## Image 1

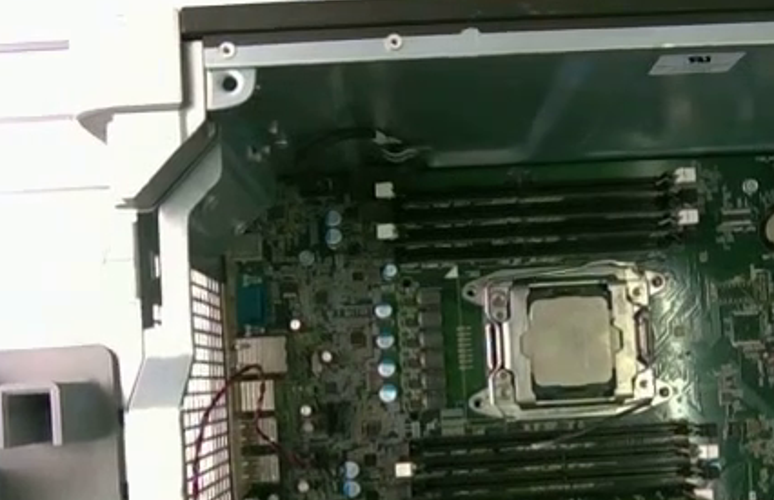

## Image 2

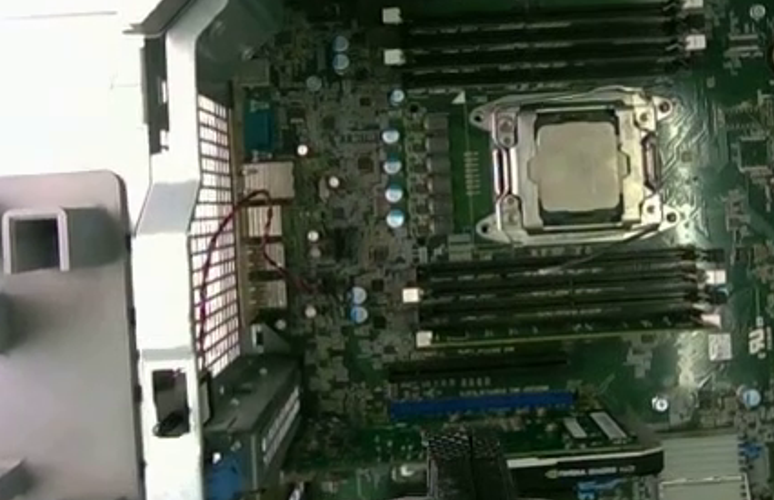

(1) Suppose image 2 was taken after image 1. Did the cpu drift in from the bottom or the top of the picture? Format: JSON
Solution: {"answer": "the bottom"}
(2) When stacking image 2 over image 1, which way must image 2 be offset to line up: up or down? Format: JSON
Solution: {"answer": "down"}
